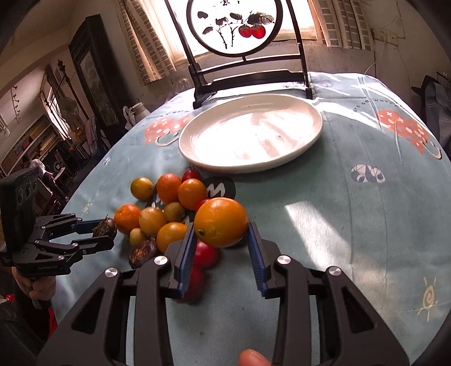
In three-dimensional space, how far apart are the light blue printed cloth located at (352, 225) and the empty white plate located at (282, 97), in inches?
11.8 inches
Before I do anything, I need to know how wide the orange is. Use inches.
1.4 inches
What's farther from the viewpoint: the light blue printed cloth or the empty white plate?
the empty white plate
